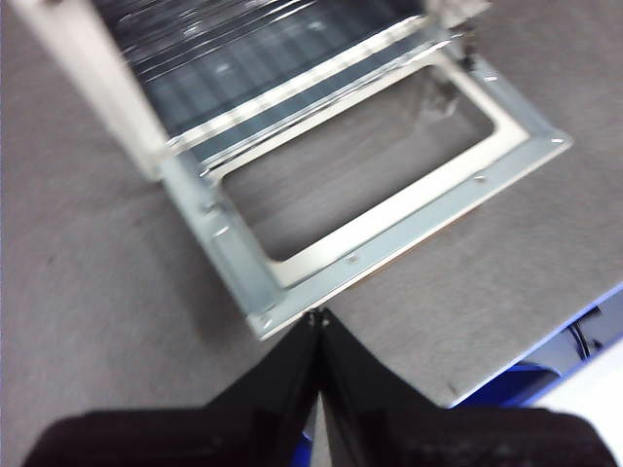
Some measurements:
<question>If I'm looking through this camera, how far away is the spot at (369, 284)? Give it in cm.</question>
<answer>Roughly 35.5 centimeters.</answer>
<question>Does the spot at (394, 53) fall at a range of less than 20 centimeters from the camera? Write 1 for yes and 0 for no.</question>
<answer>0</answer>
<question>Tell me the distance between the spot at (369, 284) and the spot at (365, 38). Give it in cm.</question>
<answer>Just about 21.1 centimeters.</answer>
